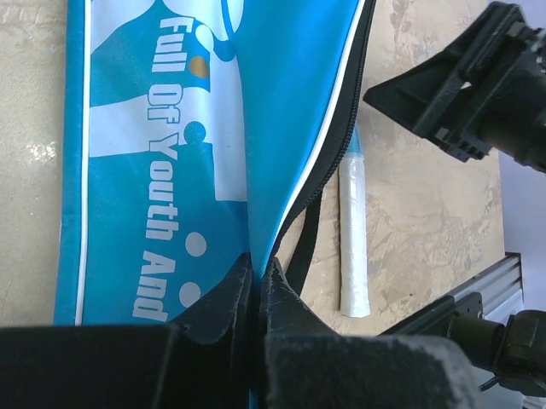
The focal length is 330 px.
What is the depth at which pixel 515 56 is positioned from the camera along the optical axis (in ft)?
0.728

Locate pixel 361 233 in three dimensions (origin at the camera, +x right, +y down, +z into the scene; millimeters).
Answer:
(86, 28, 344)

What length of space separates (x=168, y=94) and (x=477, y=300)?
1.803 feet

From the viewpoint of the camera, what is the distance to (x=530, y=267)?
63.5 centimetres

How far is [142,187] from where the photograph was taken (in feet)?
0.558

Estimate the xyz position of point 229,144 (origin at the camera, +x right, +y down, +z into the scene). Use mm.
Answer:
(-24, -30, 159)

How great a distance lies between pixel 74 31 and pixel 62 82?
0.099 feet

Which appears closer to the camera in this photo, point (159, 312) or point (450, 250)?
point (159, 312)

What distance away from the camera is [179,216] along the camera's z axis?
16.3cm

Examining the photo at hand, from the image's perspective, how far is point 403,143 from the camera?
419mm

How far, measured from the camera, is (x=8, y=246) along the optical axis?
0.603ft

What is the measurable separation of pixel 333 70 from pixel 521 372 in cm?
41.0

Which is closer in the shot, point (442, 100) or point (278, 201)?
point (278, 201)

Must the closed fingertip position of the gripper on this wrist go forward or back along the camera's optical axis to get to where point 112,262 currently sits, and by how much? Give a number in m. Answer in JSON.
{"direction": "forward", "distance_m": 0.024}

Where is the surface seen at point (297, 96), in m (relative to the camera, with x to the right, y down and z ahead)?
(0.008, -0.048, 0.144)

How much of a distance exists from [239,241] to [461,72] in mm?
207

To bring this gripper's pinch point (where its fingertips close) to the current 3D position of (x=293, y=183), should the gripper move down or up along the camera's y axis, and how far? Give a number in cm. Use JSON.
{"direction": "up", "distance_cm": 3.4}

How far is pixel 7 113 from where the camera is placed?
18.4 centimetres

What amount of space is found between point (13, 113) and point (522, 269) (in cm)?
80.0

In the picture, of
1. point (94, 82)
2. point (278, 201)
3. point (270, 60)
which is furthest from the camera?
point (94, 82)

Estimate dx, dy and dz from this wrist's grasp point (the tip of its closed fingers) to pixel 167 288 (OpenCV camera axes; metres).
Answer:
(-0.046, 0.015, 0.013)

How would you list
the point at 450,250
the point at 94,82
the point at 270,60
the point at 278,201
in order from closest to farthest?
the point at 278,201, the point at 270,60, the point at 94,82, the point at 450,250

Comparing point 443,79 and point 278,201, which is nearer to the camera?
point 278,201

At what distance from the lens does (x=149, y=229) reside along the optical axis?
167mm

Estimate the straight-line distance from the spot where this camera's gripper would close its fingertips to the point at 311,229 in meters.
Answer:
0.177

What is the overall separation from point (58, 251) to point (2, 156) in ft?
0.200

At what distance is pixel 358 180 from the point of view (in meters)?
0.349
